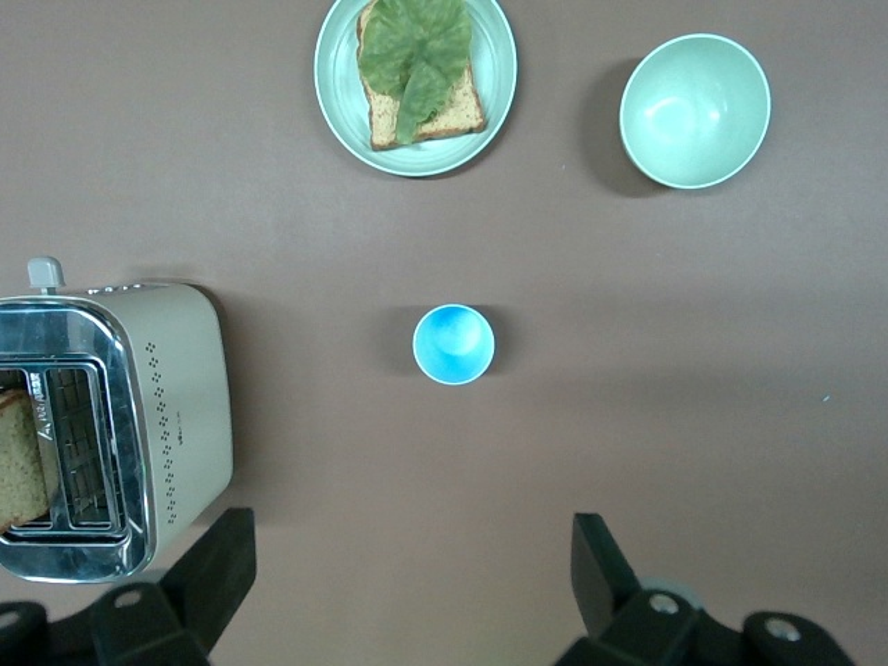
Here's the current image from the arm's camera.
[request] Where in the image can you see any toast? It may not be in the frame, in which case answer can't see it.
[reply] 18,465
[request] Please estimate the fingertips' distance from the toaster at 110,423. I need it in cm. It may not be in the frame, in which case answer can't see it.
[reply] 38.3
